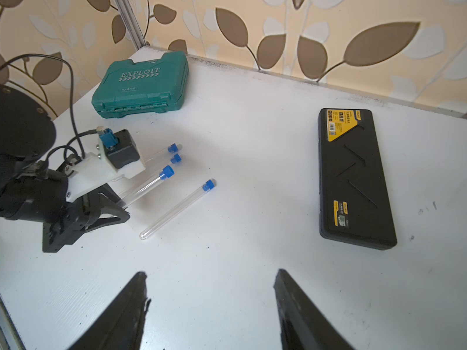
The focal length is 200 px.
Find the distance between the test tube @ (202, 190) and the camera. Give it in meters. Answer: 0.391
what's the forward distance to the blue stopper @ (167, 171) from the fingertips along the approach axis
Give it in meters. Answer: 0.256
Relative to the gripper, is the blue stopper @ (167, 171) on the left? (yes/no) Answer: yes
how much do we shift the wrist sideways to center the fingers on the test tube @ (202, 190)
Give it in meters. Positive means right. Answer: -0.010
